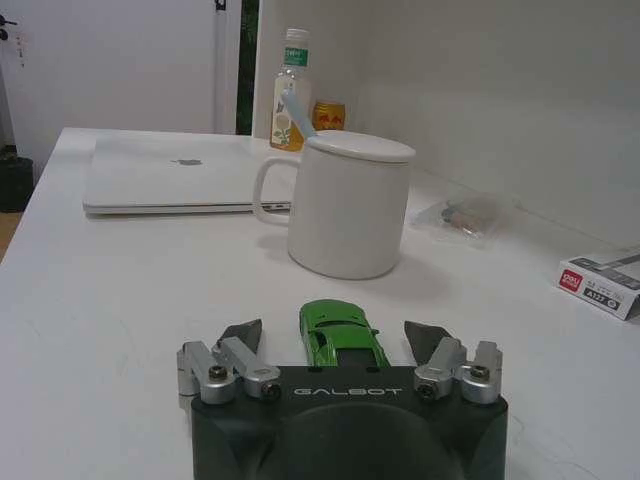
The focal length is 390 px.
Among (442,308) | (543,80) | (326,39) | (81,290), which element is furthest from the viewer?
(326,39)

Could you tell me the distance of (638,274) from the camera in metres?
0.304

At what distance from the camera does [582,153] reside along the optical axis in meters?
0.466

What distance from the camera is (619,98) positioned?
0.428m

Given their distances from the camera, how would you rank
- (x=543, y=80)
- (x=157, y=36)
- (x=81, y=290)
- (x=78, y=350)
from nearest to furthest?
1. (x=78, y=350)
2. (x=81, y=290)
3. (x=543, y=80)
4. (x=157, y=36)

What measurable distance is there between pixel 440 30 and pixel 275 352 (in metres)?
0.648

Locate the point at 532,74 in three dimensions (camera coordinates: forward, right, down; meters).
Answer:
(0.513, 0.287, -0.223)

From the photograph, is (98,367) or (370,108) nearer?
(98,367)

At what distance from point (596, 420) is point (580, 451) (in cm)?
2.8

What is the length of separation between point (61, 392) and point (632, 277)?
0.378 metres

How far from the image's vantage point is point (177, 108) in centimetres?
203.5

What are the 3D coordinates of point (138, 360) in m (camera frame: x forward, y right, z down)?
(0.188, -0.086, 0.057)

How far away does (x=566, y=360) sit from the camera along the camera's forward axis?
9.06 inches

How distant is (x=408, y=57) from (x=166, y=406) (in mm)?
731

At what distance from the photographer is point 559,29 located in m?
0.479

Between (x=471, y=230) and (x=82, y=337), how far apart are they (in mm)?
346

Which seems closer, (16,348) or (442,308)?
(16,348)

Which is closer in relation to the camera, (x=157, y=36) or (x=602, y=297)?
(x=602, y=297)

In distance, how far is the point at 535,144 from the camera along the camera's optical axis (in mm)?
518

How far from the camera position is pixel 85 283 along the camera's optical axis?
0.242m

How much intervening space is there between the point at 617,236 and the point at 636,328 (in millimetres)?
215

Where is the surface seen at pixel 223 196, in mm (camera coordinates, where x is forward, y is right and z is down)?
(399, -94, -47)

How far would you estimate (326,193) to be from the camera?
0.269 meters
